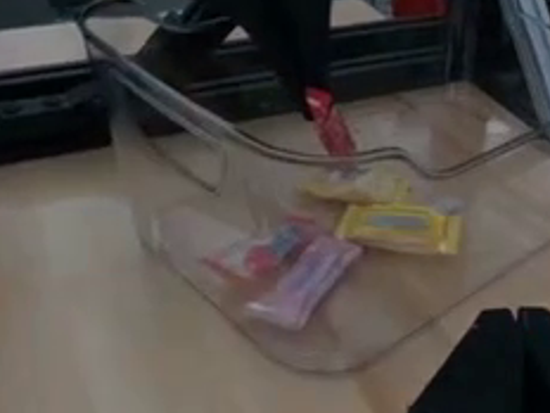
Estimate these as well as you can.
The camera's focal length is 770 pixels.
Query: Verify: the spot at pixel (1, 10) has smaller depth from the camera than the spot at pixel (361, 32). Yes or no?
Result: no
Query: Find the distance between the spot at pixel (112, 259) and the camera. Answer in inches. No need to be exact. Write numbers in words.
Result: fifteen inches
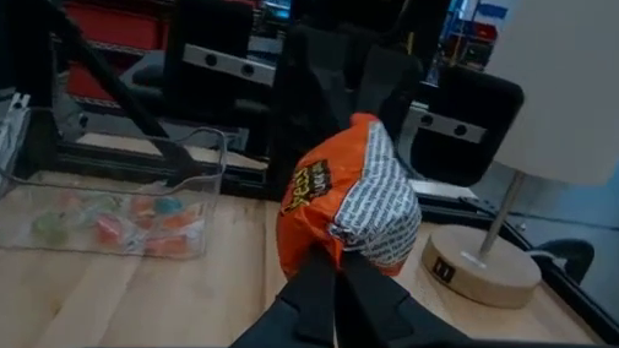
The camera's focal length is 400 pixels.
Query: Verify: the spot at pixel (526, 332) has smaller depth from the camera than the candy at pixel (352, 211). Yes or no?
Result: no
Query: Find the distance between the spot at pixel (174, 249) and the camera. Answer in inches. No need to be exact. Write numbers in words.
Result: seventeen inches
